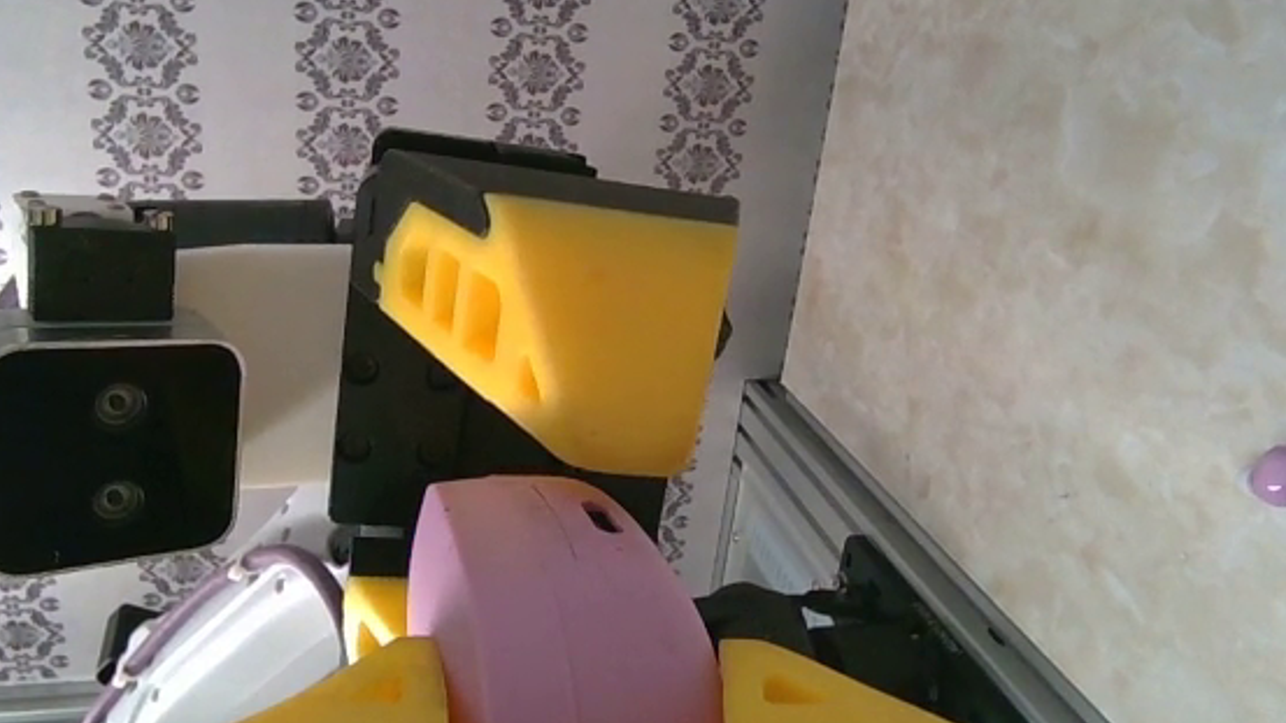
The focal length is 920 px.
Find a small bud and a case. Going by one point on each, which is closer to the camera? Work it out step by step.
Small bud: pixel (1284, 470), depth ≈ 31.0 cm
Case: pixel (561, 689), depth ≈ 7.9 cm
Depths: 7.9 < 31.0
Closer to the camera: case
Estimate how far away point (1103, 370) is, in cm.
40.2
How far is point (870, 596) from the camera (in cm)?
56.7
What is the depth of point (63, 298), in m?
0.15
